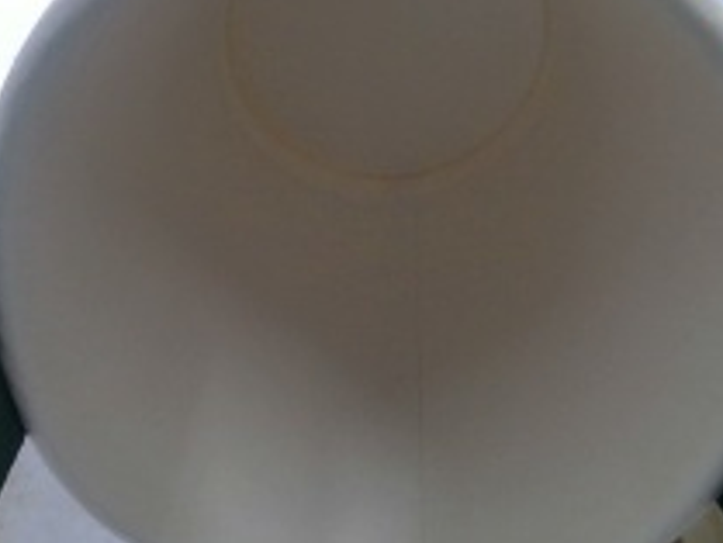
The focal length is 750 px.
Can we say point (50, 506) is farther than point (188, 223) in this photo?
Yes

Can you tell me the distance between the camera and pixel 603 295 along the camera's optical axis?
0.10 metres

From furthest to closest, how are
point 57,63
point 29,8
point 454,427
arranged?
point 29,8
point 454,427
point 57,63

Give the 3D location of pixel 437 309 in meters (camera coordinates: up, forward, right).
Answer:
(-0.007, 0.136, 0.013)

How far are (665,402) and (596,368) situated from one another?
0.033 ft

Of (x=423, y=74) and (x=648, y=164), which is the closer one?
(x=648, y=164)

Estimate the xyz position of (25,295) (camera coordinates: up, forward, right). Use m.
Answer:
(-0.003, 0.084, -0.039)

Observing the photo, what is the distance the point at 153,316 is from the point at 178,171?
0.077 feet

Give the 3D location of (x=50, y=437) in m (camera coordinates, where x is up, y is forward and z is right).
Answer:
(-0.020, 0.088, -0.038)

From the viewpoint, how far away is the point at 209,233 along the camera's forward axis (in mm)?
126

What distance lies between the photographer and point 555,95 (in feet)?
0.38

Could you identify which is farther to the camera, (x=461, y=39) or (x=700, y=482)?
(x=461, y=39)

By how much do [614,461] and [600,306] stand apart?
0.02 metres

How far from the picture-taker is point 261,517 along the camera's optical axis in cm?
10.2

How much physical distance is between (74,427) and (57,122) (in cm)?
3.8

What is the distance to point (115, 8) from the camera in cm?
6.9

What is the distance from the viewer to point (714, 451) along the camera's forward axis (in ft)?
0.29

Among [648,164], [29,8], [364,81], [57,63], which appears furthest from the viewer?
[29,8]

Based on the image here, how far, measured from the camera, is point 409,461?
11.4cm

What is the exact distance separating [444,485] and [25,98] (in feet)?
0.24

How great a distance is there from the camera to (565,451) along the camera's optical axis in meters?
0.10

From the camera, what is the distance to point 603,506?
9.5 cm
